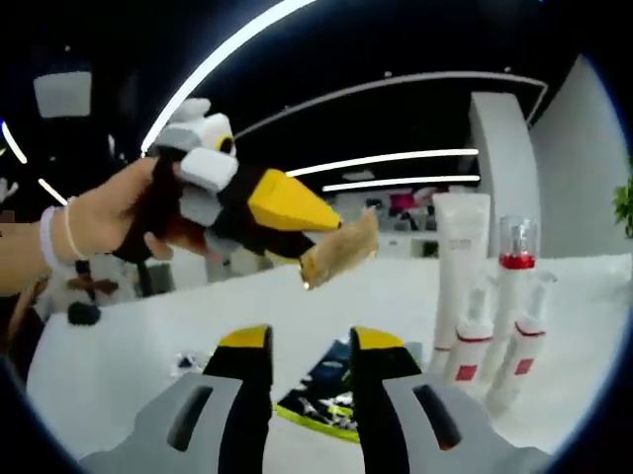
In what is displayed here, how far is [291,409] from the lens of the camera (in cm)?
14.2

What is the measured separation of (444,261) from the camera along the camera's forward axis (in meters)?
0.17

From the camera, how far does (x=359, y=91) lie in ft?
7.12

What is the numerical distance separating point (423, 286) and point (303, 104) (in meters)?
2.88

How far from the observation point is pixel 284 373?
0.656 ft

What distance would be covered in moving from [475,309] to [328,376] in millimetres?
162

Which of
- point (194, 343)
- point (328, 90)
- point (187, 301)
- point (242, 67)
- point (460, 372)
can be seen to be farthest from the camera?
point (328, 90)

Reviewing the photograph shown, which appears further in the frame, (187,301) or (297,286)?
(297,286)

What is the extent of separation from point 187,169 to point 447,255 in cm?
21.4

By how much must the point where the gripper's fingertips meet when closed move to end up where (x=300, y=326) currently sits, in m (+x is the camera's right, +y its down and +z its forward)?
(-0.034, 0.093, 0.195)

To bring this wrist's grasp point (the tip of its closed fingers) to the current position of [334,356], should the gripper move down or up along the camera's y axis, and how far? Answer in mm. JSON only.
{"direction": "down", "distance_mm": 95}

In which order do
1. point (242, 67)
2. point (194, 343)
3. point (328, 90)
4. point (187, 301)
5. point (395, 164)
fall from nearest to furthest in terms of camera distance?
point (194, 343)
point (187, 301)
point (242, 67)
point (328, 90)
point (395, 164)

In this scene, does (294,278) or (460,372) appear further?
(294,278)

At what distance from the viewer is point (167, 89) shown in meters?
1.63

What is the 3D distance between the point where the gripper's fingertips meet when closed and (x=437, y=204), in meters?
0.14

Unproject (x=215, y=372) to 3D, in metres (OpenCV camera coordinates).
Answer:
(-0.040, 0.055, 0.064)

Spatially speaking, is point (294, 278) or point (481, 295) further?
point (294, 278)

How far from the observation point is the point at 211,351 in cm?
23.5

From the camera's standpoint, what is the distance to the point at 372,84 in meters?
1.98

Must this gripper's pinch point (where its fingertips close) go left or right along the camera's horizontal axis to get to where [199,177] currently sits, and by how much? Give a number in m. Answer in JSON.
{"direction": "left", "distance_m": 0.073}

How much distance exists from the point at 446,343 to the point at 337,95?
9.398 ft

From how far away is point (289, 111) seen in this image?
8.804 feet

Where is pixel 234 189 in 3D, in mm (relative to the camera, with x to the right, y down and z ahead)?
(-41, -25, 102)

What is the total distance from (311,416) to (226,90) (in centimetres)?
327.7

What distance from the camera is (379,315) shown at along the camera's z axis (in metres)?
0.34

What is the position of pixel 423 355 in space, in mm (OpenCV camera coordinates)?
(134, 146, 202)

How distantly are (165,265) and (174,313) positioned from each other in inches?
62.80
